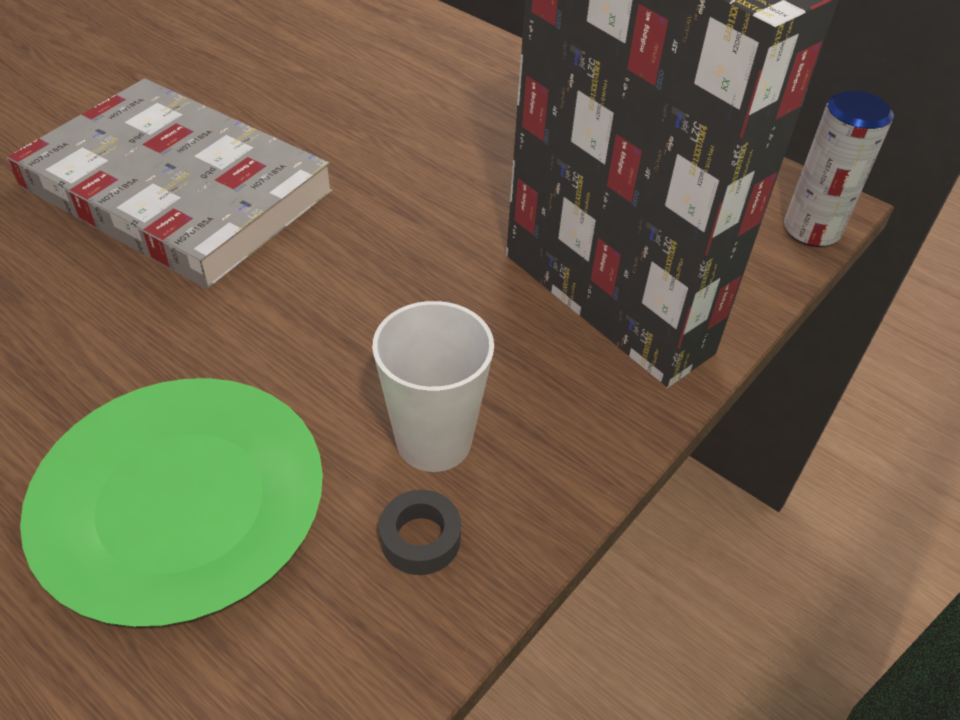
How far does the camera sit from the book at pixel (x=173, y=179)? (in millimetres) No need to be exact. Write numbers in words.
Eight hundred three millimetres
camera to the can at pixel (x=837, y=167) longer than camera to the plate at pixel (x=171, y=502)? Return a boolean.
True
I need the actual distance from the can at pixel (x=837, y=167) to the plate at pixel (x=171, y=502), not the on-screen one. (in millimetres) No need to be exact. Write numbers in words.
Five hundred ninety-one millimetres
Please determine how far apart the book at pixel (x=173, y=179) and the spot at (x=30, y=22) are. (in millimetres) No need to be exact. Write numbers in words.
Four hundred eleven millimetres
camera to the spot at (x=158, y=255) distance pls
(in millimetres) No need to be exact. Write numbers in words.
Seven hundred sixty-nine millimetres
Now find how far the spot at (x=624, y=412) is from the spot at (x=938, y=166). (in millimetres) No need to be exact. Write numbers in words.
Six hundred forty-nine millimetres
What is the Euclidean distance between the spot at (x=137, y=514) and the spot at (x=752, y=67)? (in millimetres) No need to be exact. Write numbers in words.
Four hundred eighty millimetres
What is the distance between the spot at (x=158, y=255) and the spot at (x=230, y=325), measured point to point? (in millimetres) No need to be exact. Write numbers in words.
One hundred two millimetres
